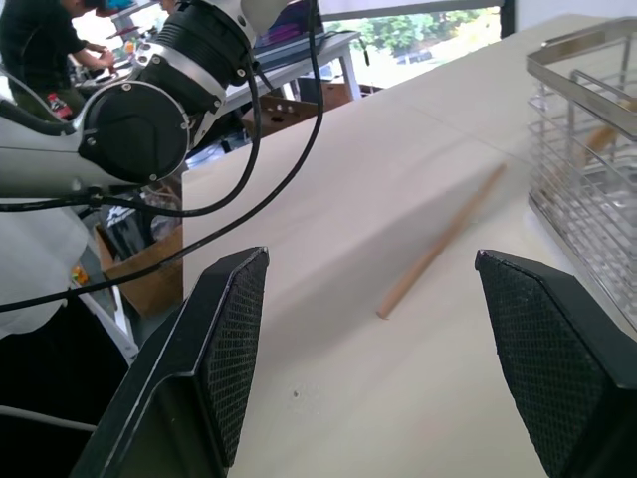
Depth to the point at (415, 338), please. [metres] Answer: 0.29 m.
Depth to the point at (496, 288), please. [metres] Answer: 0.09 m.
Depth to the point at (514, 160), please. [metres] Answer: 0.42 m.
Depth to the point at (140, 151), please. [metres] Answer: 0.26 m.
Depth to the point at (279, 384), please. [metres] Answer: 0.29 m.
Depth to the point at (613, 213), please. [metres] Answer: 0.25 m.
